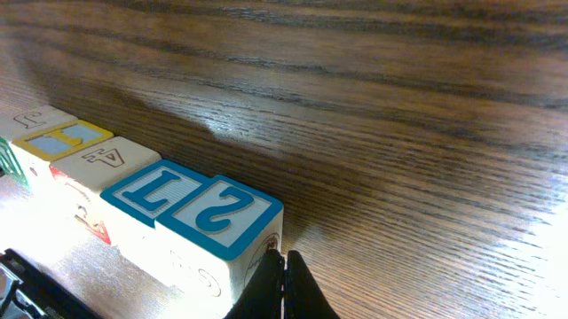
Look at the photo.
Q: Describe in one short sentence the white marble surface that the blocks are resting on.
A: The surface isn't white marble but brown, with a dark wood grain.
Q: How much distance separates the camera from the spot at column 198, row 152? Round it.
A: about 11 cm
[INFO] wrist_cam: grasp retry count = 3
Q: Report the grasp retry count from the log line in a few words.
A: 3 retries
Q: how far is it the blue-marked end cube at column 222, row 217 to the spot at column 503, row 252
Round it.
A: about 7 cm
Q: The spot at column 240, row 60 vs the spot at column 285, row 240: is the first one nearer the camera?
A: yes
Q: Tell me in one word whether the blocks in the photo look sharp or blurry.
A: Sharp
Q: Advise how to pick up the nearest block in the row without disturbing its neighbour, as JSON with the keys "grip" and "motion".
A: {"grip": "close gently on the two exposed opposite sides", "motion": "slide it away from the row slightly, then lift straight up"}
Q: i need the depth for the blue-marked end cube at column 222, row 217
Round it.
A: about 9 cm
